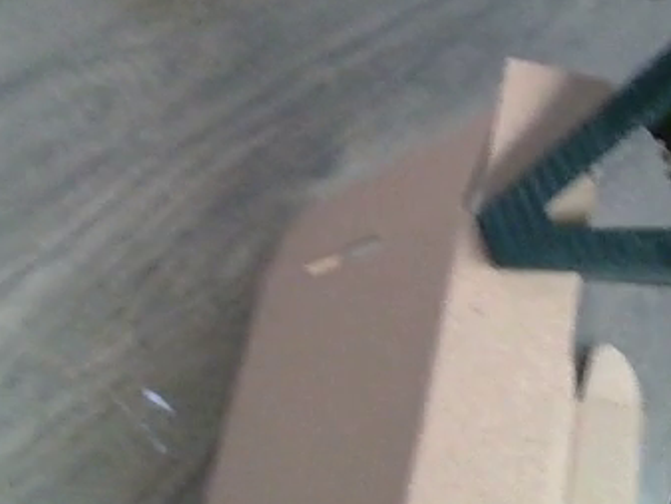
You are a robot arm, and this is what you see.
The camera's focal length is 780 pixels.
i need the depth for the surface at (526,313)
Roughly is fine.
18 cm
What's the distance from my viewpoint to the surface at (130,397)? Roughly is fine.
30 cm
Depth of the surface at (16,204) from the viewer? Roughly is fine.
31 cm
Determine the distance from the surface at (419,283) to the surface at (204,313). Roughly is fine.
15 cm
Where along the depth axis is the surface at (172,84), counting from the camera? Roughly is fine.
34 cm
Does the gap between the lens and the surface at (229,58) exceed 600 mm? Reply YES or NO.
NO
